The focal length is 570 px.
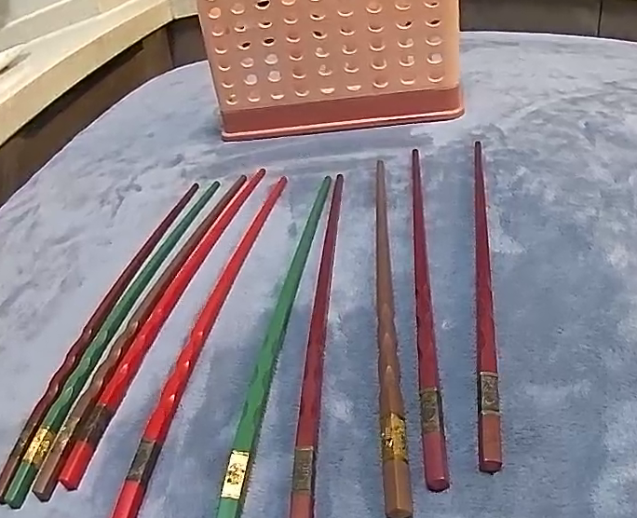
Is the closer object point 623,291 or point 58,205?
point 623,291

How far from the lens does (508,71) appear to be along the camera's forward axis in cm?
47.8

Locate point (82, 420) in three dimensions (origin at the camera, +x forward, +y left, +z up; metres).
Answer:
(0.235, 0.108, -0.063)

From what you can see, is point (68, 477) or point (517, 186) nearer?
point (68, 477)

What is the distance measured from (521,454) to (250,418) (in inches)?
3.95

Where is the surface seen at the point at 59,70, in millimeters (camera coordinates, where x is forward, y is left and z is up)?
(634, 326, 243)

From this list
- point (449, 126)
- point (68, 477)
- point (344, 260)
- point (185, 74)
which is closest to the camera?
point (68, 477)

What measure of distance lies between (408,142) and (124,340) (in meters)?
0.219

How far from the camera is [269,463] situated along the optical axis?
0.197m

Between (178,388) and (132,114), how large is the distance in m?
0.431

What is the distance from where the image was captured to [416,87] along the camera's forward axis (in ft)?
1.302

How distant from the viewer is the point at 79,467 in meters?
0.213

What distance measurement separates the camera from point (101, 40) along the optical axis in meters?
0.713

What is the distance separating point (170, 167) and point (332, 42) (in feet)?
0.485

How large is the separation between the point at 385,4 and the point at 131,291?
0.238m

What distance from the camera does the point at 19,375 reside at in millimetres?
276

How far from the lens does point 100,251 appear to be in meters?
0.354

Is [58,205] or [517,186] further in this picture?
[58,205]

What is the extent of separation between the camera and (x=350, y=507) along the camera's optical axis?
0.573ft

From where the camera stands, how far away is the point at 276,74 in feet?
1.347

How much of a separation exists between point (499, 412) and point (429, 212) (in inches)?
5.52

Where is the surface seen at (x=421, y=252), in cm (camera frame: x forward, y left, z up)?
(27.4, -4.9, 0.3)

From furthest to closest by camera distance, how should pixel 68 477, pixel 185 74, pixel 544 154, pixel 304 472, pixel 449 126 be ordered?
pixel 185 74
pixel 449 126
pixel 544 154
pixel 68 477
pixel 304 472
